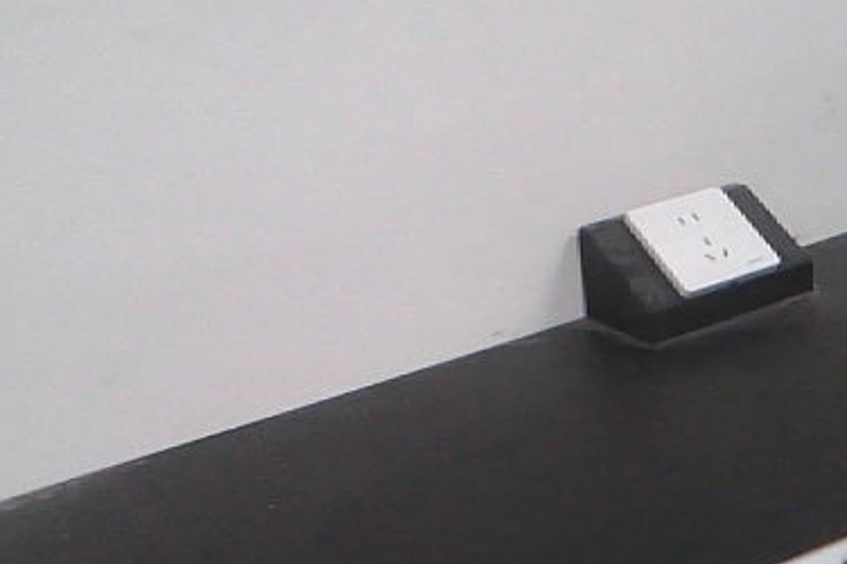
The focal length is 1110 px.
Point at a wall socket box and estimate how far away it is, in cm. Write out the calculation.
Location: (676, 267)
Edge pixels: (586, 296), (785, 230)
Size in the image = sqrt((785 - 586)^2 + (296 - 230)^2) = 210 px
Real size ≈ 15.4 cm
Distance from the camera = focal length * real size / size in the image = 1110 * 15.4 / 210 = 81.4 cm
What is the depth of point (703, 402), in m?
0.669
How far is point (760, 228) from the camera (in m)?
0.816
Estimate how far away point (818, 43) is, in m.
0.864
